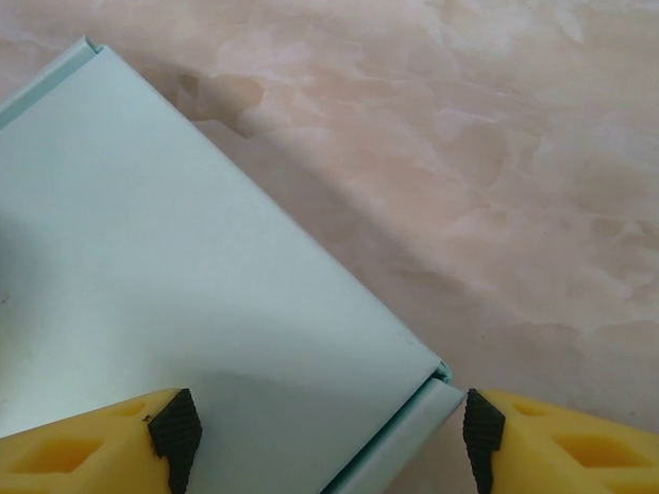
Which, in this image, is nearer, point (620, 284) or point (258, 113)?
point (620, 284)

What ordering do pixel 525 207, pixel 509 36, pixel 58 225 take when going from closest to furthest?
1. pixel 58 225
2. pixel 525 207
3. pixel 509 36

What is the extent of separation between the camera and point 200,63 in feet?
0.594

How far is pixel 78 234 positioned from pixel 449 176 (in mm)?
119

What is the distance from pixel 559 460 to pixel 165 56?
0.201m

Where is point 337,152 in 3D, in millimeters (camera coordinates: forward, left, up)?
(158, -3, 36)

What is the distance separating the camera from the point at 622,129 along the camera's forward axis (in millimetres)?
148

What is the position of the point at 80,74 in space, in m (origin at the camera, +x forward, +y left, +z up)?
(0.134, 0.080, 0.056)

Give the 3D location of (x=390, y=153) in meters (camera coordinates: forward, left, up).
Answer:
(0.156, -0.023, 0.035)

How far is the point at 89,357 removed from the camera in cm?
10.2

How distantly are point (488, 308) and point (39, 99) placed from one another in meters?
0.158

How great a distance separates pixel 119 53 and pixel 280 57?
0.249 feet

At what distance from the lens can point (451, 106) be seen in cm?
15.9

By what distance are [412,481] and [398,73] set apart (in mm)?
145

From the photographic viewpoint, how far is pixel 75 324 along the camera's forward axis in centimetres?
10.5

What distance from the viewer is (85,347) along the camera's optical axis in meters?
0.102

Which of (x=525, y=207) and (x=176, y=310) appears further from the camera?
(x=525, y=207)

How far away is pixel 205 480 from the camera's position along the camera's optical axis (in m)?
0.090

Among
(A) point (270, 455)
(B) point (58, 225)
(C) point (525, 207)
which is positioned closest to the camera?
(A) point (270, 455)

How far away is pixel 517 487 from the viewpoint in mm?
69

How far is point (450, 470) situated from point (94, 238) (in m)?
0.119

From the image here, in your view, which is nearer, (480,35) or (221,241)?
(221,241)

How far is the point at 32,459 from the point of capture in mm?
64
